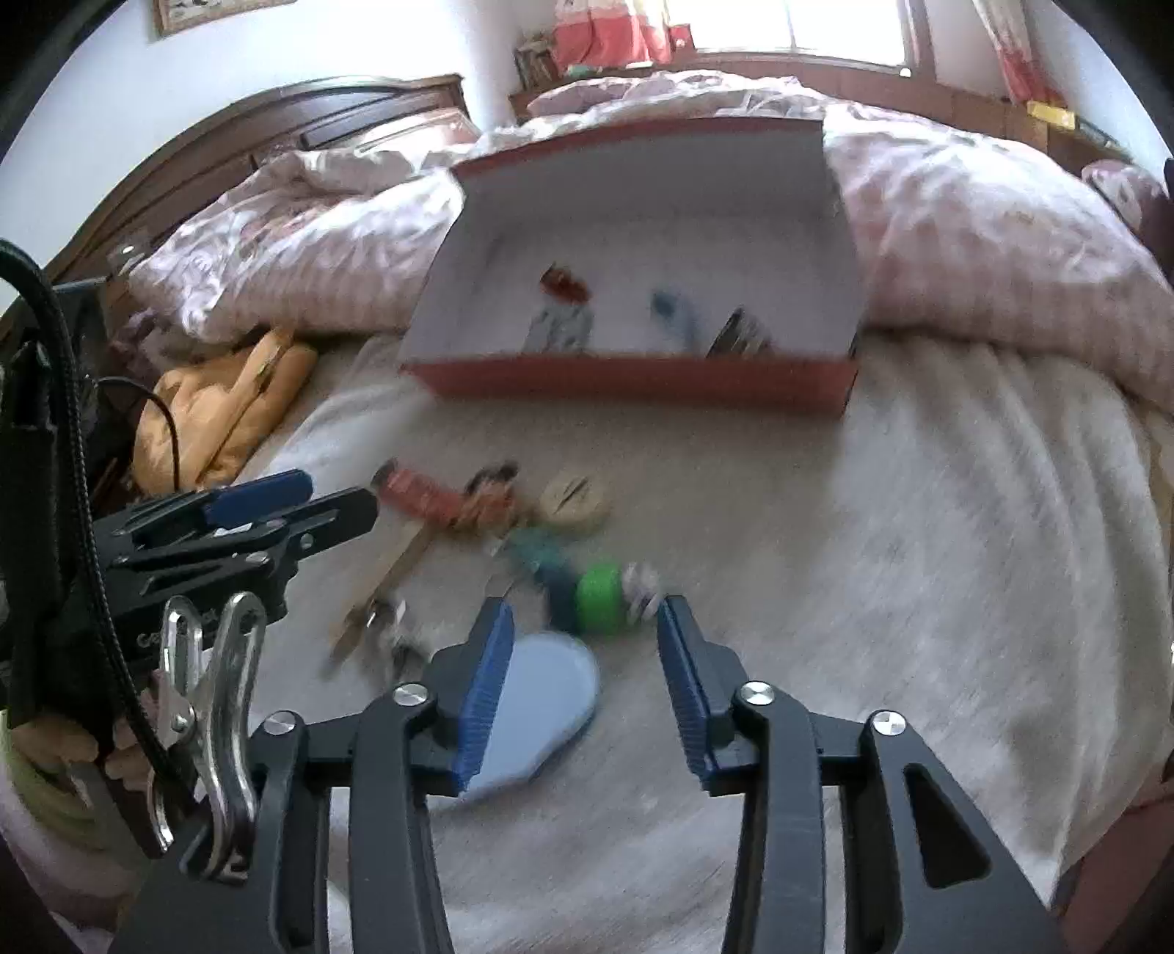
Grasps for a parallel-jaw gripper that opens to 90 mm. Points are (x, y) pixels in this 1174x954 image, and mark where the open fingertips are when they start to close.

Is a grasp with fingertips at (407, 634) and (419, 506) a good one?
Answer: No

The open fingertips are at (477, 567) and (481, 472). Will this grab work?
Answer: Yes

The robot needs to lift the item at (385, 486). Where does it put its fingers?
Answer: [[476, 581], [488, 459]]

